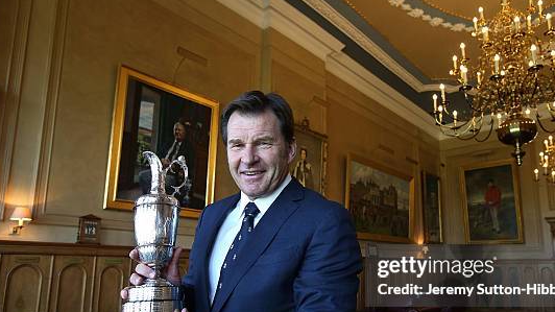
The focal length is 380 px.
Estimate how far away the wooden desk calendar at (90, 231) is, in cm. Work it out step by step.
Edge pixels: (89, 214), (89, 244)
True span ≈ 33.0 cm
Span in the image = 244 − 214 = 30 px
Depth = focal length × true span ÷ span in the image = 380 × 33.0 ÷ 30 = 418.0 cm
